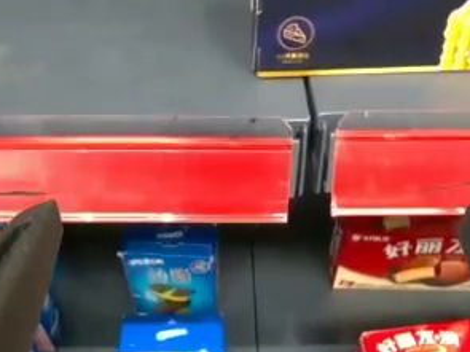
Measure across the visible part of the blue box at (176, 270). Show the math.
Real size ≈ 9.8 cm
Opposite edges: (125, 270), (215, 270)
Size in pixels = 215 − 125 = 90 px
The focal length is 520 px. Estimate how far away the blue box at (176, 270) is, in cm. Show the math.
Depth = focal length × real size / size in pixels = 520 × 9.8 / 90 = 56.6 cm
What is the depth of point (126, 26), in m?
0.291
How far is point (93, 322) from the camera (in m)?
0.627
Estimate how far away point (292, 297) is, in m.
0.652
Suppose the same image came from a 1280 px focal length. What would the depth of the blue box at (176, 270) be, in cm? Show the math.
Depth = focal length × real size / size in pixels = 1280 × 9.8 / 90 = 139.4 cm
